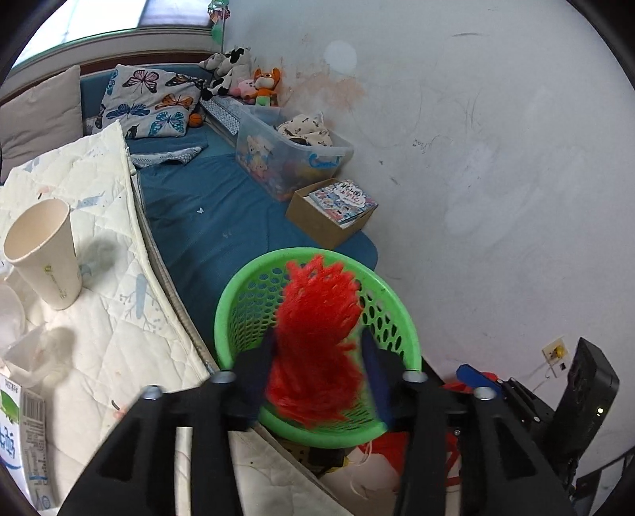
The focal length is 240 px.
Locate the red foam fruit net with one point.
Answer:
(317, 341)

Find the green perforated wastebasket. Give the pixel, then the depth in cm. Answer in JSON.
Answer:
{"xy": [401, 313], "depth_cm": 34.7}

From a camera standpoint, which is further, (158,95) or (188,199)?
(158,95)

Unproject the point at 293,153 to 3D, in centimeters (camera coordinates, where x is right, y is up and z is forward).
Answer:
(-7.7, 38.0, 72.8)

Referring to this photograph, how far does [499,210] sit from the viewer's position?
23.12 inches

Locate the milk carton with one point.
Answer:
(15, 436)

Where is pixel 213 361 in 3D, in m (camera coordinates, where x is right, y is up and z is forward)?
(-0.089, -0.078, 0.186)

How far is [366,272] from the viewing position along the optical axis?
0.372 m

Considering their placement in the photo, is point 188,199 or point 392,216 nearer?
point 188,199

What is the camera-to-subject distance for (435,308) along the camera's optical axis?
852mm

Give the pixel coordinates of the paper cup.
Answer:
[43,254]

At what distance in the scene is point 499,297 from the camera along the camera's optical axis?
66.4cm

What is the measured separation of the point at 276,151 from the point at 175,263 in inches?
19.39

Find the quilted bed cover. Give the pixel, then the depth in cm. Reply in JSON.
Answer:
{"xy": [115, 310], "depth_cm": 16.2}

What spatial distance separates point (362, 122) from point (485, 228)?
23.21 inches

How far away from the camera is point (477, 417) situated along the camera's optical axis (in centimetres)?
5.4

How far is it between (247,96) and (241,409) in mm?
1377

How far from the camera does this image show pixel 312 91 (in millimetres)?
888

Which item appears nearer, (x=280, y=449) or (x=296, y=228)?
(x=280, y=449)

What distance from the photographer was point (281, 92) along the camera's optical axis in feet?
3.288

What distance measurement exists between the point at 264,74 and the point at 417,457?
4.730 feet

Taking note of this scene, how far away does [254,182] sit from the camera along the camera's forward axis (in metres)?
0.888
